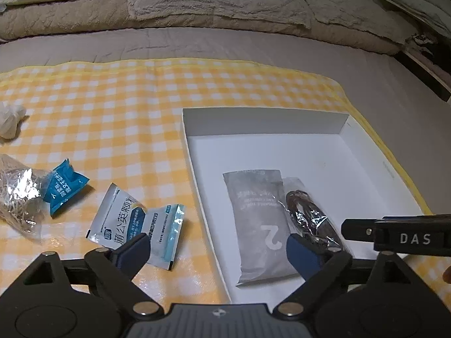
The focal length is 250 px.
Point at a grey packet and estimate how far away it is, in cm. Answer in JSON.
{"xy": [256, 192], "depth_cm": 28.8}
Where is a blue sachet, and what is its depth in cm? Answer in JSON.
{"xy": [66, 182], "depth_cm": 25.8}
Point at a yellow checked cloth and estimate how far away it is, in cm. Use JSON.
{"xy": [112, 118], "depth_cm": 36.3}
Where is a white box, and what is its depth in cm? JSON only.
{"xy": [343, 170], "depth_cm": 37.6}
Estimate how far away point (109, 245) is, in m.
0.23
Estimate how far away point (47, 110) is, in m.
0.34
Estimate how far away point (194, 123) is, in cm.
34.2
